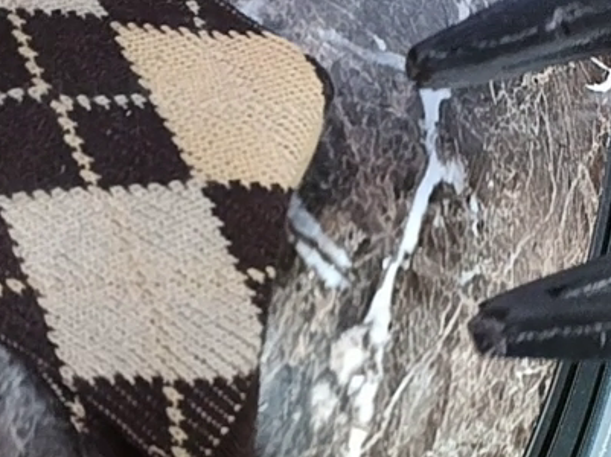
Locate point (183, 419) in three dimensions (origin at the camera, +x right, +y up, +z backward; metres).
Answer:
(-0.020, -0.032, -0.082)

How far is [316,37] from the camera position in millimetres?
131

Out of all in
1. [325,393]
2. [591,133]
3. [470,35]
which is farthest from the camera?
[591,133]

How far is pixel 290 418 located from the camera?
115 mm

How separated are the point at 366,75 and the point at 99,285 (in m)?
0.094

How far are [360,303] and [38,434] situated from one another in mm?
80

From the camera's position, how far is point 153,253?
0.275 ft

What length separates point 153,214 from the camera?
0.277ft

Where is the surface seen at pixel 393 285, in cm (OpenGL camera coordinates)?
(2.3, -1.5, -13.7)

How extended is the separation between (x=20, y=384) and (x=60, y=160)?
0.137 feet

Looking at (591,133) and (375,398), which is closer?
(375,398)

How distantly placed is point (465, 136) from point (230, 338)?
110mm

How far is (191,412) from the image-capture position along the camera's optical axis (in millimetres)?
83

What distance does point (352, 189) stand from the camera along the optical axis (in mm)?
132

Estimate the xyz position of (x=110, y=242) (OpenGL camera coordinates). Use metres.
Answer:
(-0.031, -0.002, -0.081)

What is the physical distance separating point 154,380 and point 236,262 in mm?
25

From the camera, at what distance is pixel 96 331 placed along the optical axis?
7.8 centimetres

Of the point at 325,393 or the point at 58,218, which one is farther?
the point at 325,393

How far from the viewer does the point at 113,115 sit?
8.3cm

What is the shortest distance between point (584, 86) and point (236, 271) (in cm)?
22.0

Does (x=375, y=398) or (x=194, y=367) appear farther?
(x=375, y=398)

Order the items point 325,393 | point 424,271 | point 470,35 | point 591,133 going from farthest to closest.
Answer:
point 591,133
point 424,271
point 325,393
point 470,35

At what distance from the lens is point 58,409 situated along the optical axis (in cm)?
8.6
